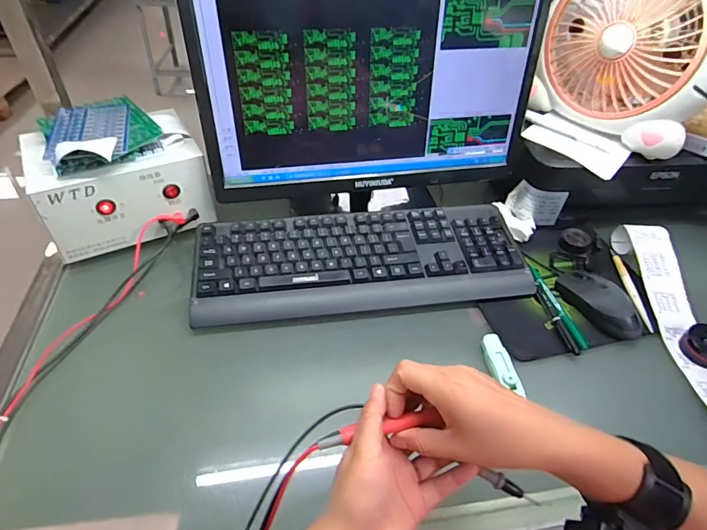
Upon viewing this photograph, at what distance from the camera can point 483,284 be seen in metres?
0.583

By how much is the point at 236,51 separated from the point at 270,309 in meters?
0.305

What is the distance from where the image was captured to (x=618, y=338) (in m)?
0.540

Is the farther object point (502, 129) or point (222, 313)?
point (502, 129)

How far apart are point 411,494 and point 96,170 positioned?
1.639 feet

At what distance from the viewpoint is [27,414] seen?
438mm

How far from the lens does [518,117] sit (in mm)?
634

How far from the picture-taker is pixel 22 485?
406mm

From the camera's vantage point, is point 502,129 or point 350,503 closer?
point 350,503

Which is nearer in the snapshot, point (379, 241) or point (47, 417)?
point (47, 417)

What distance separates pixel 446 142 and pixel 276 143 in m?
0.419

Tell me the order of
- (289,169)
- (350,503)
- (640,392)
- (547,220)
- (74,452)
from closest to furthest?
(350,503) → (74,452) → (640,392) → (289,169) → (547,220)

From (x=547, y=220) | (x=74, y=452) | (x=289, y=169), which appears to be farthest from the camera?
(x=547, y=220)

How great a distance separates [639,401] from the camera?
1.649 feet

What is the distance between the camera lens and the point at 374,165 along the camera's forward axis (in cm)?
62.8

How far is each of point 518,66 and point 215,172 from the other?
43.3 cm

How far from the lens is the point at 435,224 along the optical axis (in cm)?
63.0

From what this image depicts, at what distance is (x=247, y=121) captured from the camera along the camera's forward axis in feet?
1.829

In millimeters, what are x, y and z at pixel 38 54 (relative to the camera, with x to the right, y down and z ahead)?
(-410, -275, 574)

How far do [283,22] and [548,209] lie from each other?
2.522 ft

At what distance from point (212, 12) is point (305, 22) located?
659 mm

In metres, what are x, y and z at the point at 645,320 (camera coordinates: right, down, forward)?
(0.370, 0.070, 0.560)

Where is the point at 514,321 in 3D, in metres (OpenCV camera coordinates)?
(0.205, 0.071, 0.560)
